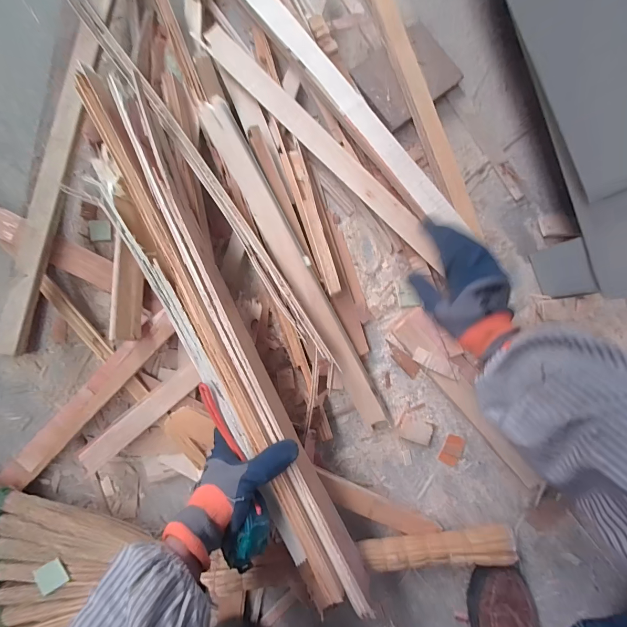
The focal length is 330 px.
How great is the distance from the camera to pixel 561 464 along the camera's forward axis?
278 millimetres

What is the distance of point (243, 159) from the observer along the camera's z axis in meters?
0.418

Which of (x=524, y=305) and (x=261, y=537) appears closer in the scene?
(x=261, y=537)

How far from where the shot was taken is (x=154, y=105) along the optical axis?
41.8 cm

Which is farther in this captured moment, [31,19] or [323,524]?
[31,19]

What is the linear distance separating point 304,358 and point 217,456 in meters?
0.165

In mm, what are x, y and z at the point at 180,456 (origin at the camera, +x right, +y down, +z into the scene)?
(-183, 196, 452)

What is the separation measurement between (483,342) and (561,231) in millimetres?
347

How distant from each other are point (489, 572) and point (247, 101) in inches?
30.48

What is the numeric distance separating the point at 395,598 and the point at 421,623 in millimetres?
54

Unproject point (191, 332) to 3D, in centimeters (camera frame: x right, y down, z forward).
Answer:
(-13.5, 2.1, 36.4)

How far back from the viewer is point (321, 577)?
1.178 ft

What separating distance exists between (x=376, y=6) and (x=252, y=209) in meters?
0.376

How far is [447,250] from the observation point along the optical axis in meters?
0.350

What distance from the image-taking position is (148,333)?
16.83 inches

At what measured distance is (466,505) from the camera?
506 millimetres

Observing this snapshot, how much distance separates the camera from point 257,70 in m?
0.482

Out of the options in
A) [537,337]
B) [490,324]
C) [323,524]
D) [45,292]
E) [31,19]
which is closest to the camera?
[537,337]

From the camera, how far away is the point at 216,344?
0.366 meters

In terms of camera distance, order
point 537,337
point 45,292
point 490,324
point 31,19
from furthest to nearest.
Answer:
point 31,19 → point 45,292 → point 490,324 → point 537,337

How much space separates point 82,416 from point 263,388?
0.833 ft

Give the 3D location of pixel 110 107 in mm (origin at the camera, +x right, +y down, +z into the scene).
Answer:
(-234, -236, 377)
